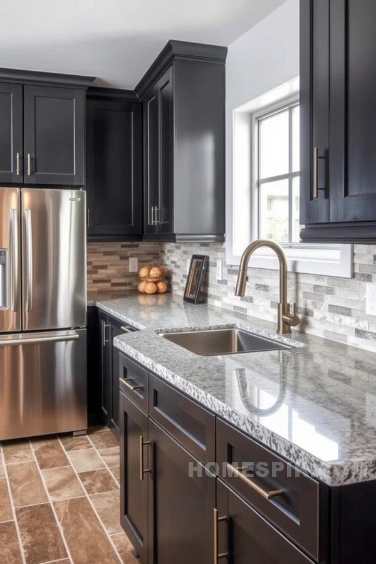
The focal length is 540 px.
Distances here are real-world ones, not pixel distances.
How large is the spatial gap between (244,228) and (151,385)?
4.90 feet

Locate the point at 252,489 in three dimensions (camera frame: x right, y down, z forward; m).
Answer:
(0.14, 0.45, 1.19)

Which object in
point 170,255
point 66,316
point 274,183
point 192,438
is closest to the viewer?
point 192,438

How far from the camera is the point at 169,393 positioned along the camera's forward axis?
5.49 ft

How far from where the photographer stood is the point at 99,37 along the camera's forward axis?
113 inches

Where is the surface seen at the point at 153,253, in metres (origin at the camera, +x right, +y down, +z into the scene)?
(-0.28, -0.23, 4.44)

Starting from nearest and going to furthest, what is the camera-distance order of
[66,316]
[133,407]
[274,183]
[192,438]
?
1. [192,438]
2. [133,407]
3. [274,183]
4. [66,316]

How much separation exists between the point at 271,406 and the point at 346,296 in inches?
35.5

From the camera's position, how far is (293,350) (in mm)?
1986

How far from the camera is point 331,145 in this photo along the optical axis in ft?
5.00

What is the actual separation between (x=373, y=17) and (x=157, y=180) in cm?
225

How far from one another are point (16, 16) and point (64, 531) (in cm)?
238

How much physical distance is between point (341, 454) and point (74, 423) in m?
2.80

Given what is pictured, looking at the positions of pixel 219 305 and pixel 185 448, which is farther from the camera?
pixel 219 305

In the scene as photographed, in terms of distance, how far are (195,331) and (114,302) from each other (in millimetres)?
1178

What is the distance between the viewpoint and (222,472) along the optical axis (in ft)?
4.40

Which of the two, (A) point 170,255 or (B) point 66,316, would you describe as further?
(A) point 170,255

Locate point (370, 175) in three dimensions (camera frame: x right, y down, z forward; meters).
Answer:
(0.46, -0.27, 1.38)

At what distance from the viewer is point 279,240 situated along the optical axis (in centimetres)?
284

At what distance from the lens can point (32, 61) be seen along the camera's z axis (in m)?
3.28

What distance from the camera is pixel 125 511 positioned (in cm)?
219

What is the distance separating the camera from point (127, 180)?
13.0 ft
